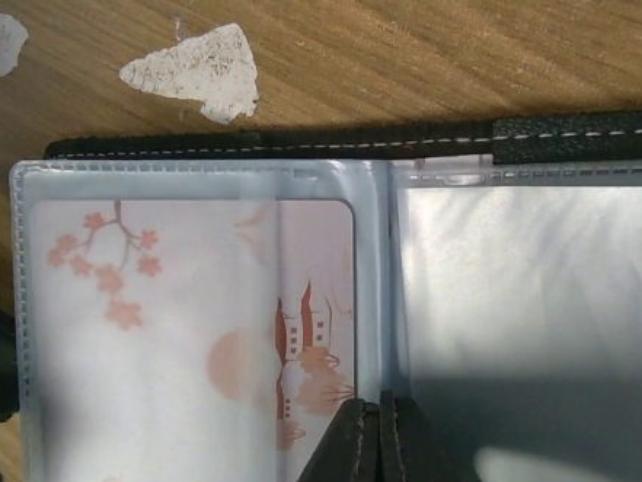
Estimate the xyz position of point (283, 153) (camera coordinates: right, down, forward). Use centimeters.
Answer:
(-0.7, -1.6, 10.4)

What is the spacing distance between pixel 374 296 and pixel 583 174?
3.6 cm

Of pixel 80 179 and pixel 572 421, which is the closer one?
pixel 572 421

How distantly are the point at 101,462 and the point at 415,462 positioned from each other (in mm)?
60

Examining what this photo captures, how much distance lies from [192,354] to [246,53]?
0.180 feet

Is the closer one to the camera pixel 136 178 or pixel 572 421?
pixel 572 421

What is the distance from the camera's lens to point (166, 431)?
3.93 inches

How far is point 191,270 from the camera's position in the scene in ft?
0.320

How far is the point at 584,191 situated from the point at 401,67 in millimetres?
36

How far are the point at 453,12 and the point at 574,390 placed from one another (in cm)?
6.0

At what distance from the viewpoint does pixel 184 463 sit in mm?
100

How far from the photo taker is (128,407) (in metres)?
0.101

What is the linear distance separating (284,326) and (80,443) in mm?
42

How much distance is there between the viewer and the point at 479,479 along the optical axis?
8.6 cm

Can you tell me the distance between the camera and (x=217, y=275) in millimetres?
97

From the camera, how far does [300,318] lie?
0.310ft

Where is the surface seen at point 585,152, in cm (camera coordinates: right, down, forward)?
(3.7, -1.2, 7.6)

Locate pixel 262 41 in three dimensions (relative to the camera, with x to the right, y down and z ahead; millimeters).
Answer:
(-10, -36, 105)

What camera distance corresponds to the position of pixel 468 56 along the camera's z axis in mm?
87

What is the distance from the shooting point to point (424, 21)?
9.0 cm
